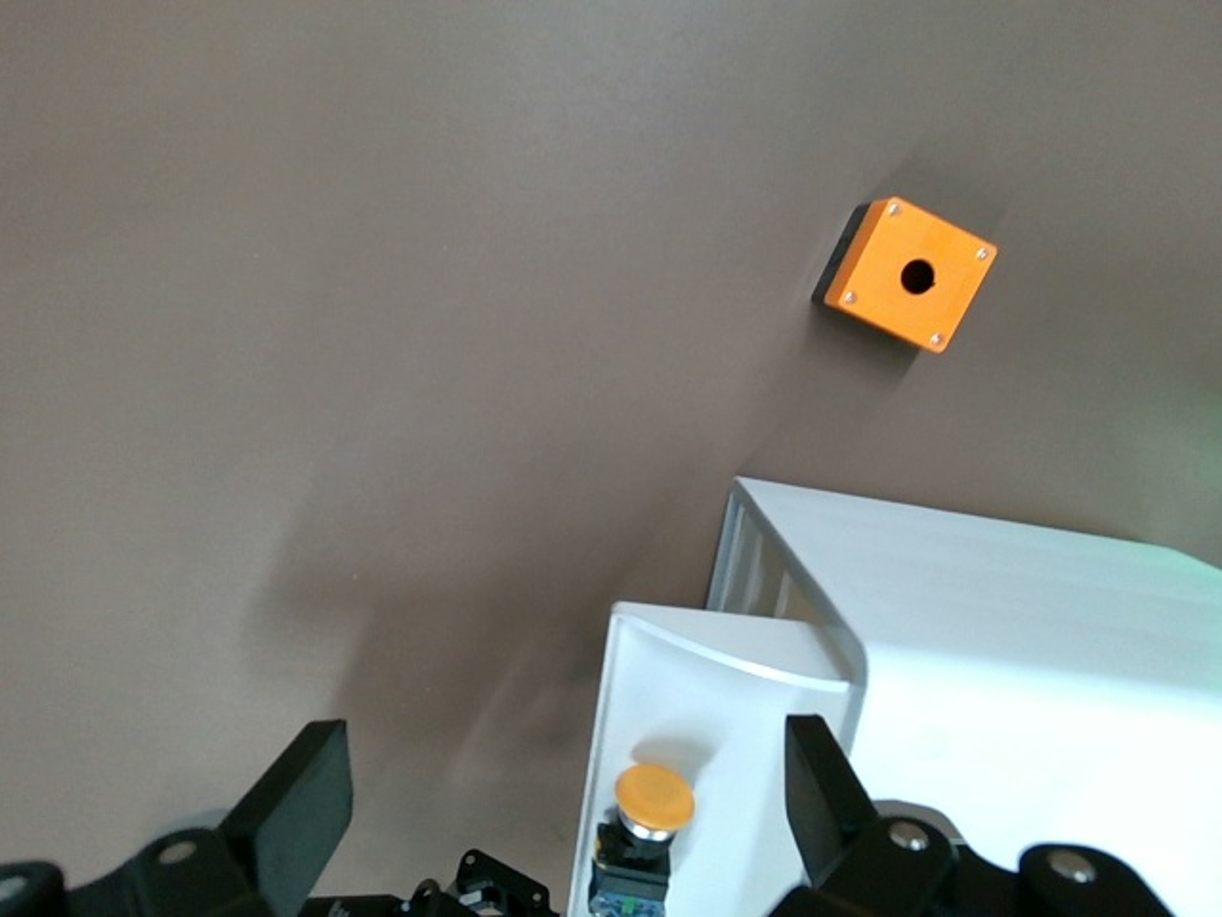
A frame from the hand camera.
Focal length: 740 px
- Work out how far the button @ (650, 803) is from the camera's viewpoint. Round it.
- 32 centimetres
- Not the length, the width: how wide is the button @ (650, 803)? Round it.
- 3 centimetres
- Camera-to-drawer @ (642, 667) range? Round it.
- 33 centimetres
